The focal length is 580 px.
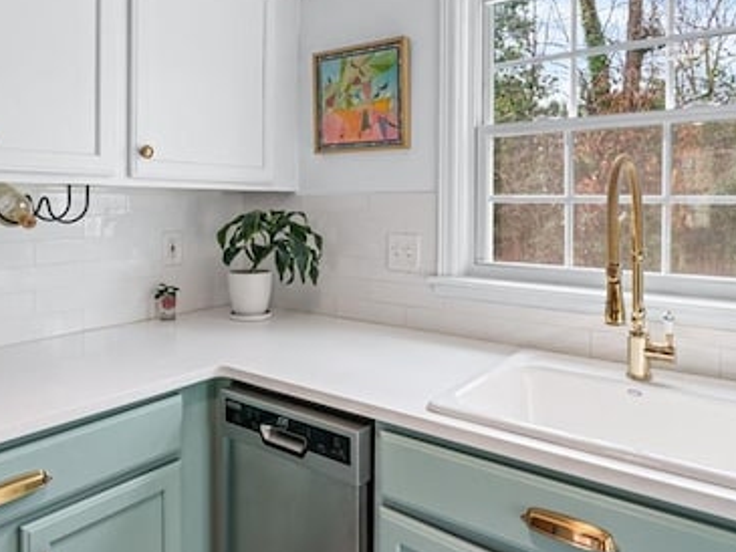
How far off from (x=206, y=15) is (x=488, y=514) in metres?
1.57

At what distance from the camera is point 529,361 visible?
1550 millimetres

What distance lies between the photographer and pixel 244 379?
4.80ft

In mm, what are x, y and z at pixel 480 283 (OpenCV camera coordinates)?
(338, 15, 1772)

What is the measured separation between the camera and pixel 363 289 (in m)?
2.05

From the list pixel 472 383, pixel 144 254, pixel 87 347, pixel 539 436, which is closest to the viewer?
pixel 539 436

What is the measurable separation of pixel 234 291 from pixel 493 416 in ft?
3.76

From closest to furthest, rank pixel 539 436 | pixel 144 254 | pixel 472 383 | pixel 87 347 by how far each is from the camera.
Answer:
pixel 539 436, pixel 472 383, pixel 87 347, pixel 144 254

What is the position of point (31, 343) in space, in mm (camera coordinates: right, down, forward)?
(-964, 187, 1678)

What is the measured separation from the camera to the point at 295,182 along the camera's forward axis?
216 centimetres

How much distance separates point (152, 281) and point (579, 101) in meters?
1.50

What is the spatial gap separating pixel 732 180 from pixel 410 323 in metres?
1.00

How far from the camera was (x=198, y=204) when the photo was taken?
7.02ft

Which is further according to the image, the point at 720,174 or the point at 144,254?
the point at 144,254

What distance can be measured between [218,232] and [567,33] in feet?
4.38

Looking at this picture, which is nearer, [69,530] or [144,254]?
[69,530]

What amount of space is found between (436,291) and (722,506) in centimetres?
106

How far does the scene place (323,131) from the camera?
2.08 metres

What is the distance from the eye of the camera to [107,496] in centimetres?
129

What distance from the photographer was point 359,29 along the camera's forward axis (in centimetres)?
196

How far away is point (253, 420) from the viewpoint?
1.45m

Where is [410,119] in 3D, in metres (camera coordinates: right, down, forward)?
(0.14, -0.52, 1.89)

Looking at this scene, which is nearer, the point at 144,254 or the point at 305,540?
the point at 305,540
